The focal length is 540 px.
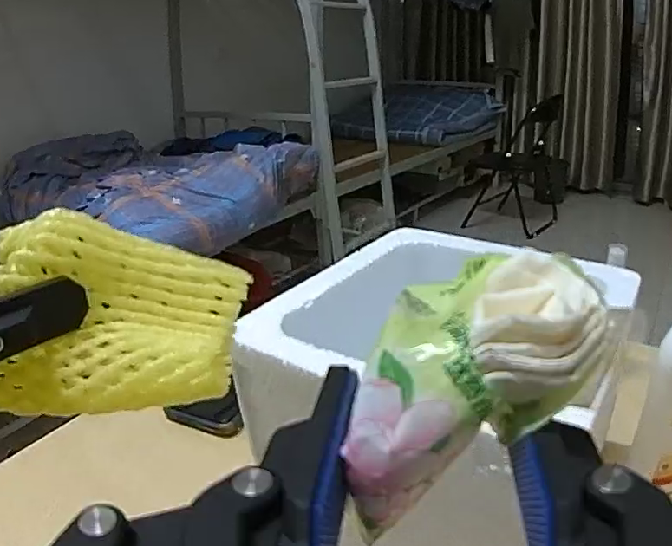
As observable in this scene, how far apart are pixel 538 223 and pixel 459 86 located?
1.19m

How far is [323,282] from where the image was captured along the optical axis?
12.27 inches

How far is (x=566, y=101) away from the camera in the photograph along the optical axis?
324.2 centimetres

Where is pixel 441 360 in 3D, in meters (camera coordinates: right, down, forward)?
(0.019, 0.016, 0.093)

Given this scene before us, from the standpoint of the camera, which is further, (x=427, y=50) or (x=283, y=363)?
(x=427, y=50)

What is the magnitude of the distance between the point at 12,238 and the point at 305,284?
0.17m

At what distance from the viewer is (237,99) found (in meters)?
2.85

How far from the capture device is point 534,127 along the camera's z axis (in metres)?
2.96

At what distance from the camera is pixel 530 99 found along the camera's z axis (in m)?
3.41

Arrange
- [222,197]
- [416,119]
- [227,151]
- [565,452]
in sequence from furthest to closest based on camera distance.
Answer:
[416,119] → [227,151] → [222,197] → [565,452]

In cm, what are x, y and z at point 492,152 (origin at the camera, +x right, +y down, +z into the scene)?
(109.1, -85.2, 356.2)

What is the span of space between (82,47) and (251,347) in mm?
2391

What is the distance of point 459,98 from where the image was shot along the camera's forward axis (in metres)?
3.31

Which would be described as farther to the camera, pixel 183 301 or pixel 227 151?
pixel 227 151

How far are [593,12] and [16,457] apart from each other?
12.132 feet

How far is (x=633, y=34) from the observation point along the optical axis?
2934mm

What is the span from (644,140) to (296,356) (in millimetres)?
3518

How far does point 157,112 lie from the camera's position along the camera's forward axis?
248.5cm

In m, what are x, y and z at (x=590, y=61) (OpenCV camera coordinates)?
(1.657, -1.411, 3.043)

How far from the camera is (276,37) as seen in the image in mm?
2945

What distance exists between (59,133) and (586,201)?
314.4cm

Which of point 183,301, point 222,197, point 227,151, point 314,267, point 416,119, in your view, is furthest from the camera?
point 416,119

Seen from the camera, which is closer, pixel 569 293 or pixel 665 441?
pixel 569 293
